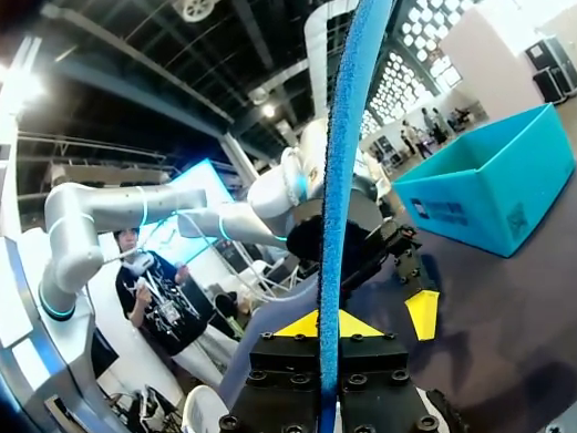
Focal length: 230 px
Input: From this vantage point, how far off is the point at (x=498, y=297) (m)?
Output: roughly 0.18m
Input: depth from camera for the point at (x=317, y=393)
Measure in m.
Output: roughly 0.06m
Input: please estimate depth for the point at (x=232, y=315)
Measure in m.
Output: roughly 3.18m
